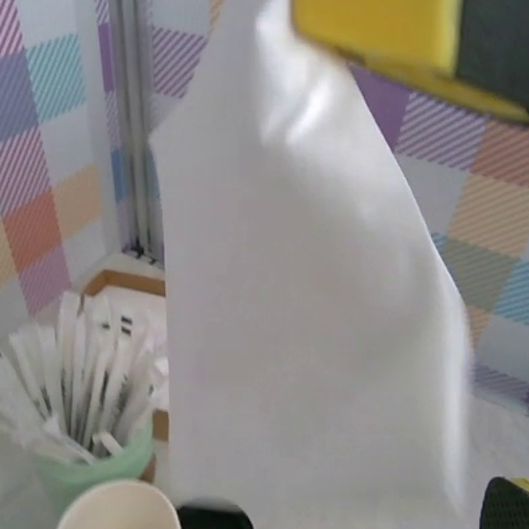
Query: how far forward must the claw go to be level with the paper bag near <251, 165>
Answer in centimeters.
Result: 6.5 cm
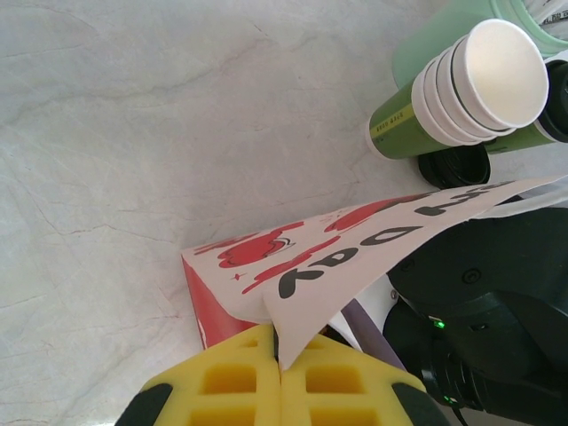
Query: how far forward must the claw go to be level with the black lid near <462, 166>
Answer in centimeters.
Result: 33.0 cm
